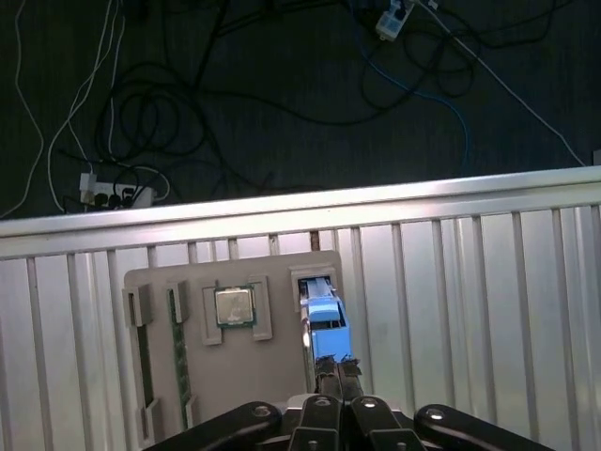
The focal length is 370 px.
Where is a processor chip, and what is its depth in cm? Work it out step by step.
Position in the image: (235, 303)
Opposite edges: (234, 287), (234, 326)
Size in pixels = 326 - 287 = 39 px
Real size ≈ 3.6 cm
Distance = focal length × real size / size in pixels = 370 × 3.6 / 39 = 34.2 cm
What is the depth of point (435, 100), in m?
1.161
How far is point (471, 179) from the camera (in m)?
0.359
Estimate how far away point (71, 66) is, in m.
1.162
